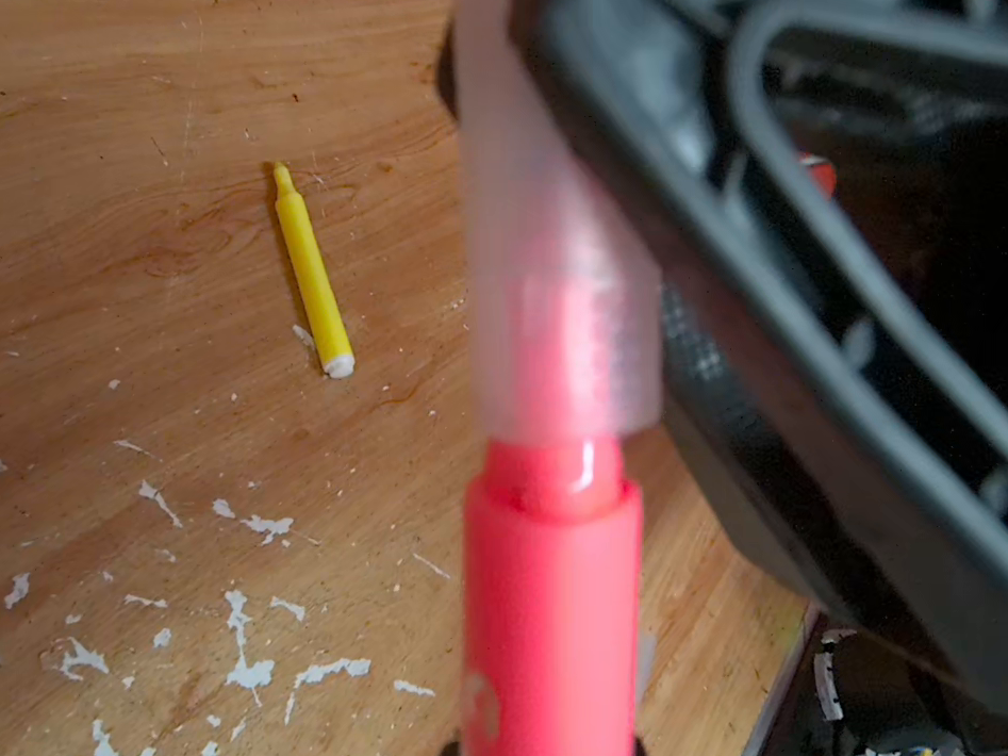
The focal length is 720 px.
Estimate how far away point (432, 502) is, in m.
0.353
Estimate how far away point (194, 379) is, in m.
0.318
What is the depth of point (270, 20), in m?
0.449
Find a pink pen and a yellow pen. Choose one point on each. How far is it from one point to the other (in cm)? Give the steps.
Pink pen: pixel (547, 694), depth ~ 5.6 cm
Yellow pen: pixel (309, 268), depth ~ 36.3 cm
Gap in the image plane ~ 13.2 cm
Depth gap = 36.3 - 5.6 = 30.7 cm
Distance = sqrt(gap in the image plane**2 + depth gap**2) = sqrt(13.2**2 + 30.7**2) = 33.4 cm
